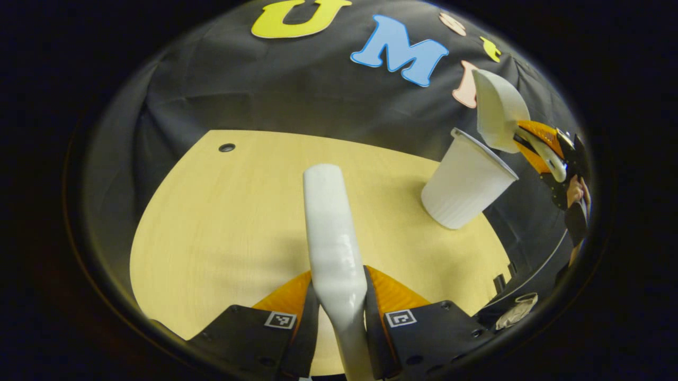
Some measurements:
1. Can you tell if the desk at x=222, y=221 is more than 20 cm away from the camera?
yes
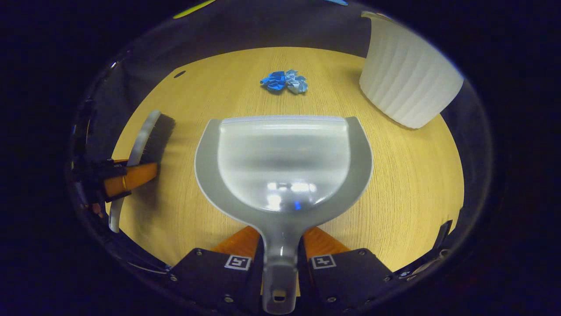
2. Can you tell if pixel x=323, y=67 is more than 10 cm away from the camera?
yes
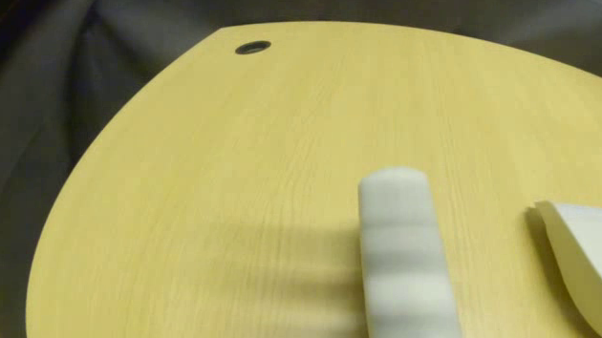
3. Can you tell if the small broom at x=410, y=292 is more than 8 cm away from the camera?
yes
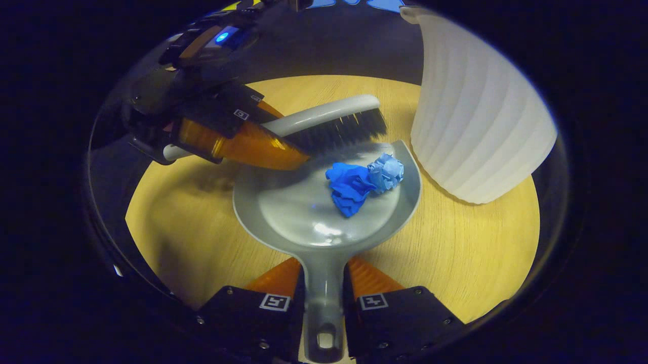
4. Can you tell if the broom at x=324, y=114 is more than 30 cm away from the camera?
no
